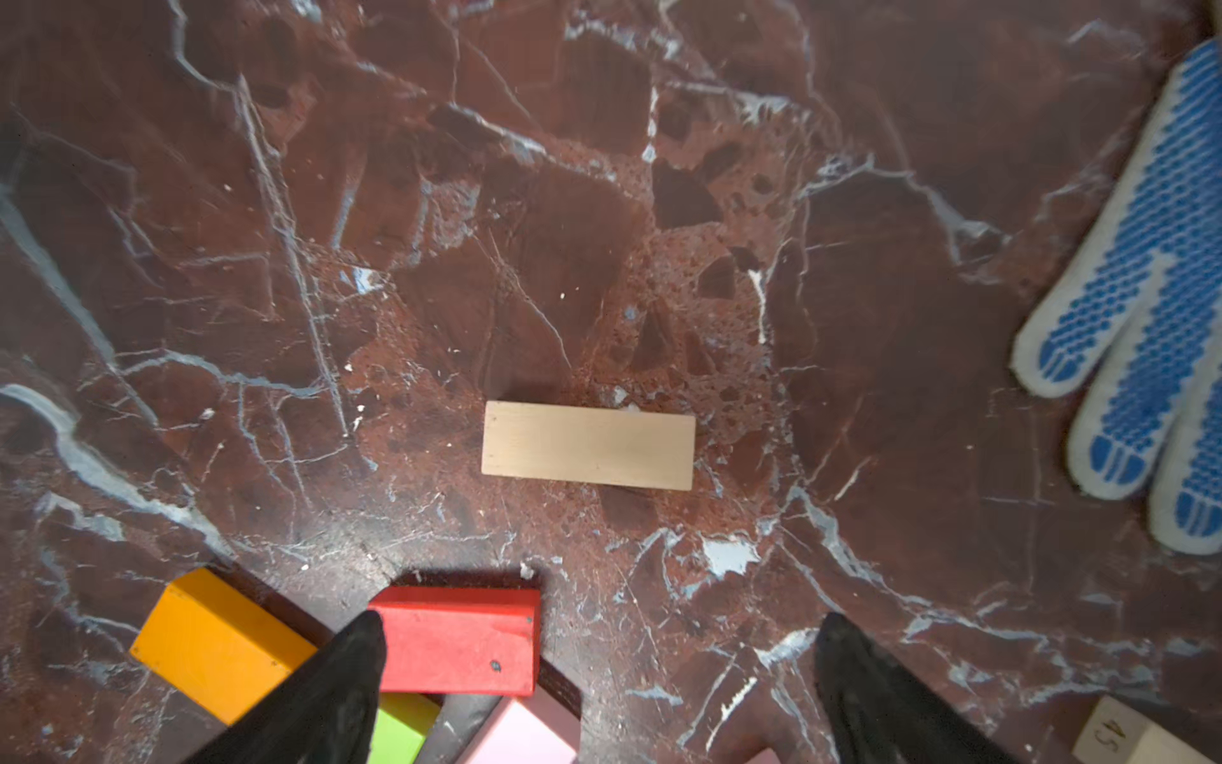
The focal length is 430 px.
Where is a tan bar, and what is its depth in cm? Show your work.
Location: (588, 445)
Edges: (483, 433), (694, 450)
Span in pixels = sqrt((694 - 483)**2 + (450 - 433)**2) = 212 px
True span ~ 7.5 cm
Depth = focal length * true span / span in pixels = 430 * 7.5 / 212 = 15.2 cm
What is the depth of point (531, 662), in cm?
15.1
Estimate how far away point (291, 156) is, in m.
0.17
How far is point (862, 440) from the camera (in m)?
0.17
